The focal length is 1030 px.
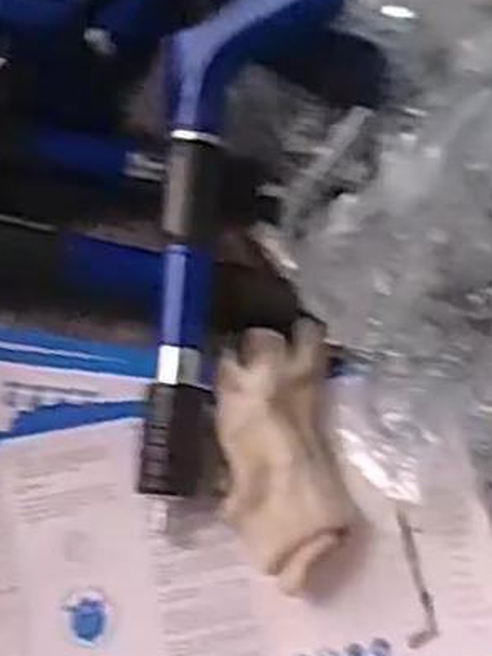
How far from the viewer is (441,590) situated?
564 millimetres

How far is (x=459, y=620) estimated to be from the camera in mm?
559

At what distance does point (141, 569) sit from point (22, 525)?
0.231 feet

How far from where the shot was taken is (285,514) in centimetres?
54.7

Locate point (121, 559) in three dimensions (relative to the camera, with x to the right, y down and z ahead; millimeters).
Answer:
(-68, 126, 555)

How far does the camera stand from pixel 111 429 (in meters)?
0.580

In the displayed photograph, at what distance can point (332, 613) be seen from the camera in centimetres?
55.6

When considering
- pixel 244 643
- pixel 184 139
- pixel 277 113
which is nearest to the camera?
pixel 244 643

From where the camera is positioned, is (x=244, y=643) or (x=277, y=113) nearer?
(x=244, y=643)

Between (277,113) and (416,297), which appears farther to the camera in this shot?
(277,113)

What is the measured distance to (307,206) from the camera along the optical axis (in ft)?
2.065

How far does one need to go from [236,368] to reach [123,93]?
0.209m

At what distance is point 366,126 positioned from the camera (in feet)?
2.097

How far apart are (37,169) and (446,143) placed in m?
0.254

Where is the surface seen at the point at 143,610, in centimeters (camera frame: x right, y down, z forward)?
(-5.6, 15.3, 54.7)

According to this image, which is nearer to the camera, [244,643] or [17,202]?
[244,643]

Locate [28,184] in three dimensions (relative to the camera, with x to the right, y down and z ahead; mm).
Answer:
(-137, -90, 649)

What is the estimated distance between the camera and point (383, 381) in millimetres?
607

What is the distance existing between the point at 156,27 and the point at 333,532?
0.337m

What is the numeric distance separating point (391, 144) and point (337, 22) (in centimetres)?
7.7

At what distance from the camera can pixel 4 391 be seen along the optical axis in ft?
1.979

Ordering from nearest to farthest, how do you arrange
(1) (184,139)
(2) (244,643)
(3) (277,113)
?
(2) (244,643), (1) (184,139), (3) (277,113)

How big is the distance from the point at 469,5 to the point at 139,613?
41.1cm
